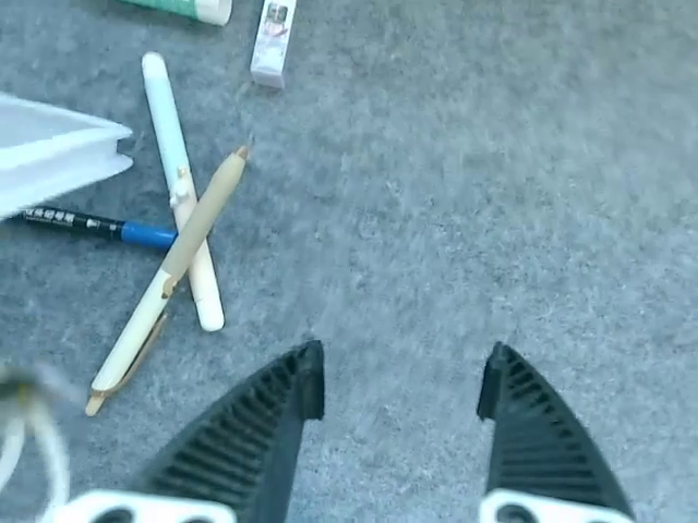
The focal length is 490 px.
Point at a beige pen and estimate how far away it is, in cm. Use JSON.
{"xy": [144, 324], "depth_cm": 23.1}
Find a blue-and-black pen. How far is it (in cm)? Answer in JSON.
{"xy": [59, 218], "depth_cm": 23.8}
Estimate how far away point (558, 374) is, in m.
0.240
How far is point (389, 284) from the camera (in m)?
0.245
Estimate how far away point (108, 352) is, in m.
0.237
